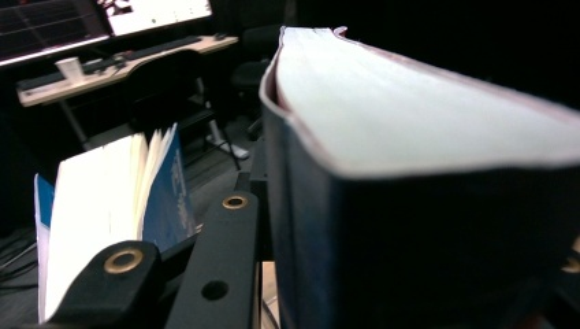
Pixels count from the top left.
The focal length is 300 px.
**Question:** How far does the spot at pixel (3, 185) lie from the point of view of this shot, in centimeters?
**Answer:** 135.8 centimeters.

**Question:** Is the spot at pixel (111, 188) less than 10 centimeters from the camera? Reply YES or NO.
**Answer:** NO.

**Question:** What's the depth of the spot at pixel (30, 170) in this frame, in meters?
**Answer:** 1.312 meters.

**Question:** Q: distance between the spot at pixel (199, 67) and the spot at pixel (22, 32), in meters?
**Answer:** 0.785 meters.

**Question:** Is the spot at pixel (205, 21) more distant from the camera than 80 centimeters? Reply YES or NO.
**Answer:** YES.

